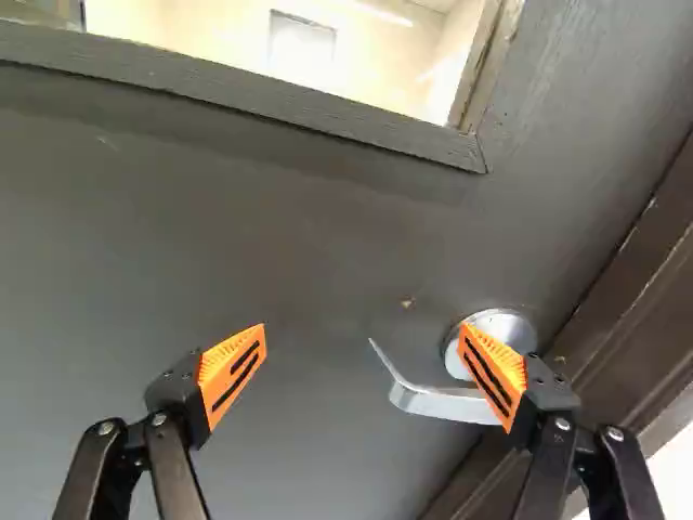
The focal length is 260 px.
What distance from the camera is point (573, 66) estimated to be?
0.151 meters

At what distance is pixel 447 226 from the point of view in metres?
0.194

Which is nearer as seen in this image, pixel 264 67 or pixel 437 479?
pixel 264 67

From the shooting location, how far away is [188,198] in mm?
175

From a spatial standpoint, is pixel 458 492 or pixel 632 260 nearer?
pixel 632 260

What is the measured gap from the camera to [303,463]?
0.318m

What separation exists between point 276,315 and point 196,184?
0.374 feet

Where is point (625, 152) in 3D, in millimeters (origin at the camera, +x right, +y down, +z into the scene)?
(187, -83, 175)

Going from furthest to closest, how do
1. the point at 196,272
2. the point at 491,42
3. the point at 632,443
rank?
the point at 196,272
the point at 491,42
the point at 632,443

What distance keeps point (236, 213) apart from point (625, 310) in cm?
30.0

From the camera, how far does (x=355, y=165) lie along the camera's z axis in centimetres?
17.2

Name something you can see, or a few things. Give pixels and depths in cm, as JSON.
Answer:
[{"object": "silver lever handle", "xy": [439, 402], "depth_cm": 18.0}]

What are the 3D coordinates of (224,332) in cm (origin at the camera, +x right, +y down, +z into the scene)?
(-11.4, 5.2, 22.4)

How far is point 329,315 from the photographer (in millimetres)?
224

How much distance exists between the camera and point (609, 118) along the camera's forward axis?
165 millimetres

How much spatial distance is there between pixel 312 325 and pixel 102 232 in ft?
0.549

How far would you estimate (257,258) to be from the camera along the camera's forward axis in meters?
0.197

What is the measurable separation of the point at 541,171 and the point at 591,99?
1.93 inches
